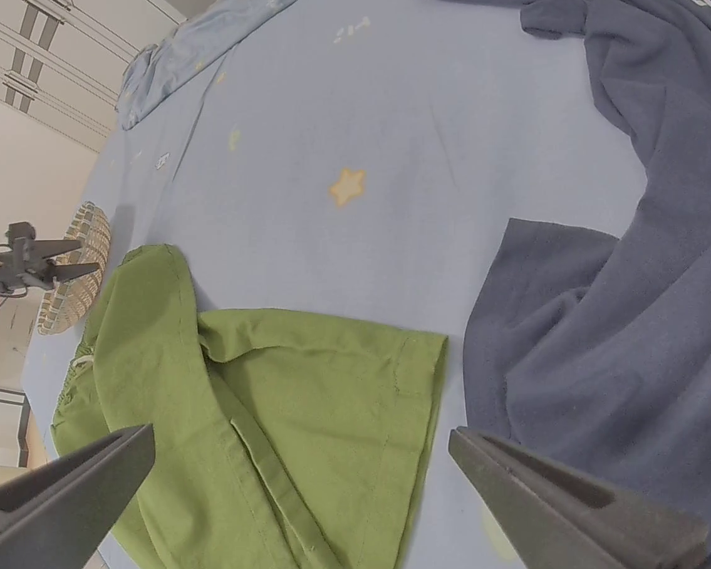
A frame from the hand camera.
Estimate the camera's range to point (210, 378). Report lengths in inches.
8.9 in
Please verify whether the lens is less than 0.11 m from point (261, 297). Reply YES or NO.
NO
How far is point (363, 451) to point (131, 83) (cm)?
126.9 cm
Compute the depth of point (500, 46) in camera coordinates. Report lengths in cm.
21.7 cm
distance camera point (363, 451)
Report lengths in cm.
17.2 cm
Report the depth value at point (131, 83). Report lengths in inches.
32.5 in
